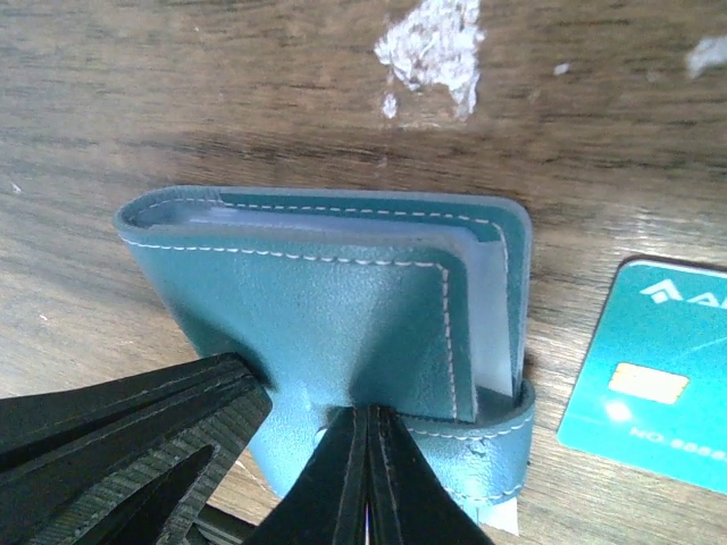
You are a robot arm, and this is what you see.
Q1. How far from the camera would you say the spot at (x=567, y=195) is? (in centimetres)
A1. 6cm

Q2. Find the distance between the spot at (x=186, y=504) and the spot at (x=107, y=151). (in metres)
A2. 0.07m

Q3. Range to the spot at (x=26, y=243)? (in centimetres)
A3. 12cm

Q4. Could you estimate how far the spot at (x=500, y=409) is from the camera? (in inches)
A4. 3in

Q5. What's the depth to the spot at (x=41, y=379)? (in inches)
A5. 8in

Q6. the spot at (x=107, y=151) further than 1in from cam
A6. yep

